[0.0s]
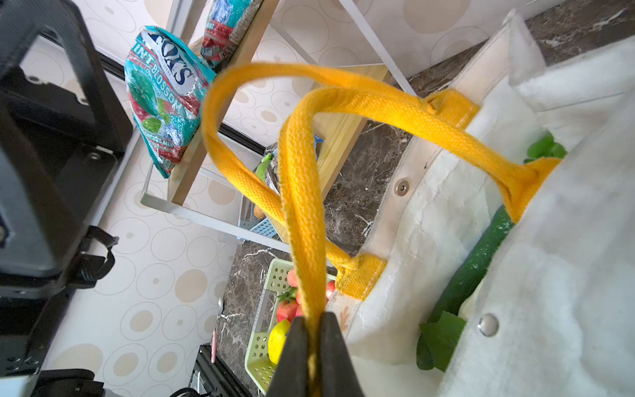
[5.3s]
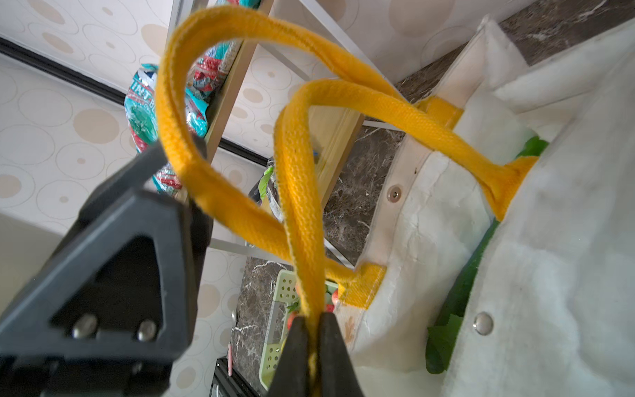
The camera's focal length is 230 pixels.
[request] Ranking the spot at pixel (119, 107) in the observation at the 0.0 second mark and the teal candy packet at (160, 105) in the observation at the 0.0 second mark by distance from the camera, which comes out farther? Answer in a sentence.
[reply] Of the spot at pixel (119, 107) in the observation at the 0.0 second mark and the teal candy packet at (160, 105) in the observation at the 0.0 second mark, the camera is farther from the teal candy packet at (160, 105) in the observation at the 0.0 second mark.
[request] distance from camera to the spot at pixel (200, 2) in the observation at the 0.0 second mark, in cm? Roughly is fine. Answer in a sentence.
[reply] The distance between the lens and the spot at pixel (200, 2) in the observation at the 0.0 second mark is 46 cm.
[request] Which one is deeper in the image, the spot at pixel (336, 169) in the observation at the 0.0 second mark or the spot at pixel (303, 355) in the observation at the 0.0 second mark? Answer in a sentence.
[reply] Of the two, the spot at pixel (303, 355) in the observation at the 0.0 second mark and the spot at pixel (336, 169) in the observation at the 0.0 second mark, the farther is the spot at pixel (336, 169) in the observation at the 0.0 second mark.
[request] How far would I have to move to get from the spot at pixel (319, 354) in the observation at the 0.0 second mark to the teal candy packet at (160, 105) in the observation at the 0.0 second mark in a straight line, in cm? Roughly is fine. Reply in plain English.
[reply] Straight-line distance, the spot at pixel (319, 354) in the observation at the 0.0 second mark to the teal candy packet at (160, 105) in the observation at the 0.0 second mark: 30 cm.
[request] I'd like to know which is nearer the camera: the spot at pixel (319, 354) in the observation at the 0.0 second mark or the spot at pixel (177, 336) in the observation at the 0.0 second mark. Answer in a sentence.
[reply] When the spot at pixel (319, 354) in the observation at the 0.0 second mark and the spot at pixel (177, 336) in the observation at the 0.0 second mark are compared by distance to the camera, the closer is the spot at pixel (319, 354) in the observation at the 0.0 second mark.
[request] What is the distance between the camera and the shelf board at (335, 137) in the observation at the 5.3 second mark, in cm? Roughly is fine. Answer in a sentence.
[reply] The shelf board at (335, 137) in the observation at the 5.3 second mark is at a depth of 37 cm.
